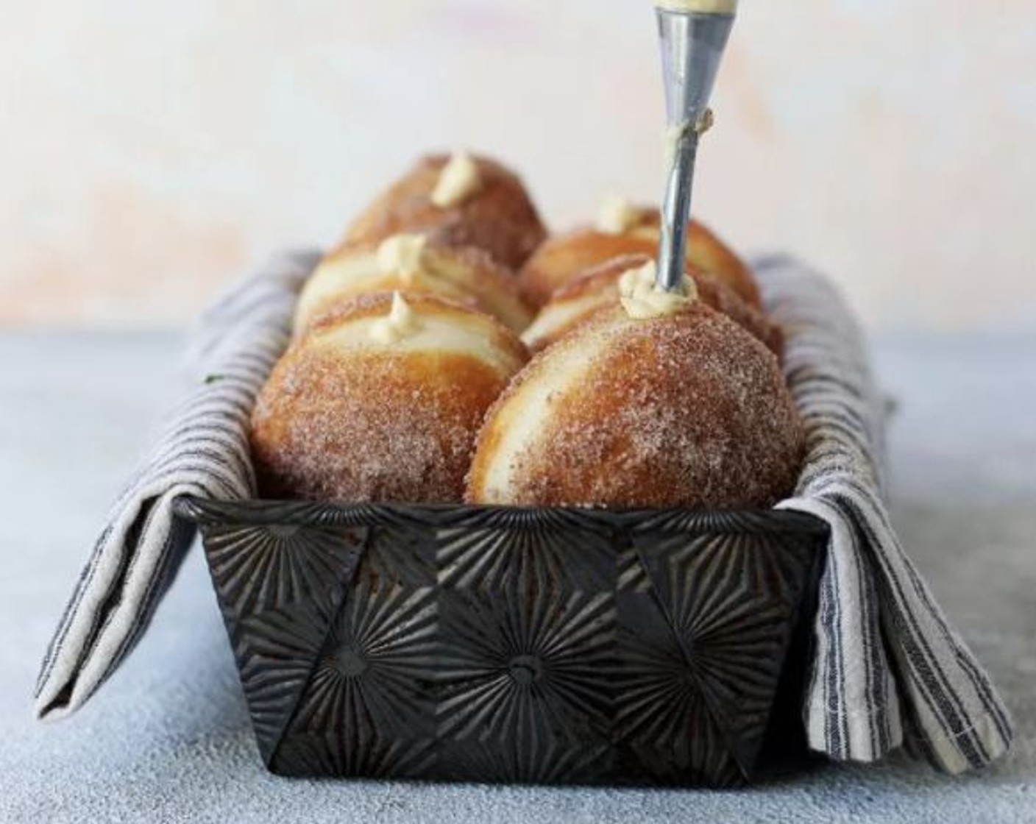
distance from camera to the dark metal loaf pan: 58.0 cm
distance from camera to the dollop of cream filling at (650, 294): 60.9 cm
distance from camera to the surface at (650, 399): 58.5 cm
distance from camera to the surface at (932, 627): 59.4 cm
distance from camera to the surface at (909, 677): 59.7 cm
